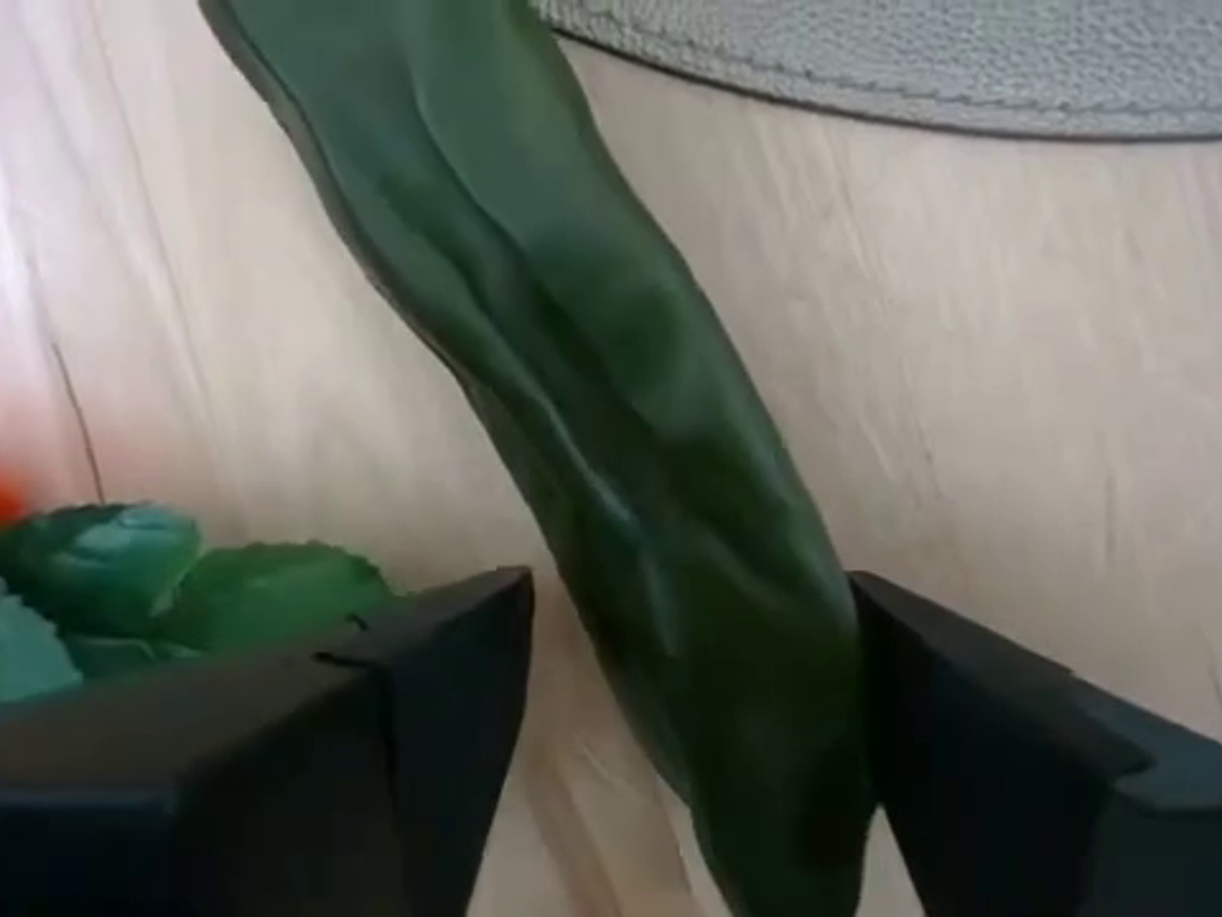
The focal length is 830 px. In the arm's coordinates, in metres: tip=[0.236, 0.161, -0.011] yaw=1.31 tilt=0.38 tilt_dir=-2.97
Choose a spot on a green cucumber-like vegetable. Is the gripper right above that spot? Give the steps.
Green cucumber-like vegetable: pixel (566, 383)
Spot straight below the gripper: (697, 602)
Gap right in the picture ≈ -0.015 m
Gap up in the picture ≈ 0.028 m
Picture right, in the arm's axes = (cos(yaw), sin(yaw)) = (cos(1.31), sin(1.31)) = (0.258, 0.966)
Picture up, in the arm's axes = (-sin(yaw), cos(yaw)) = (-0.966, 0.258)
Move = gap right × picture right + gap up × picture up = -0.015 × (0.258, 0.966) + 0.028 × (-0.966, 0.258) = (-0.031, -0.007) m
New position = tip + move = (0.236, 0.161) + (-0.031, -0.007) = (0.205, 0.154) m
Length of the move = √((-0.031)² + (-0.007)²) = 0.032 m
Lined up (within 0.02 m)? 0.032 ≥ 0.02, so no
